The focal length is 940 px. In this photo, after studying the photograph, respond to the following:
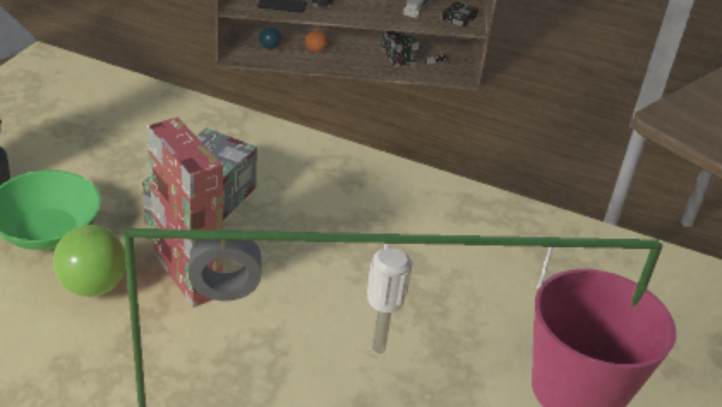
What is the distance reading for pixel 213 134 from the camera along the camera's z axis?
1119 mm

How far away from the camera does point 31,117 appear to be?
1.223 meters

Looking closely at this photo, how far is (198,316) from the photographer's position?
3.191 ft

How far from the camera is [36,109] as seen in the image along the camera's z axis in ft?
4.066

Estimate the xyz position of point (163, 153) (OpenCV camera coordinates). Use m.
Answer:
(-0.194, -0.049, 0.912)

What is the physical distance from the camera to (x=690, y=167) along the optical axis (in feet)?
8.705

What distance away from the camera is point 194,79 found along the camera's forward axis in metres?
2.793

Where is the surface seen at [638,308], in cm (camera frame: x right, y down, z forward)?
(19.2, 7.3, 69.0)

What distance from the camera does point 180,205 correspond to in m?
0.916

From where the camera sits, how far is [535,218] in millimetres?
1152

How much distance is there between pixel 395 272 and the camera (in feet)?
2.066
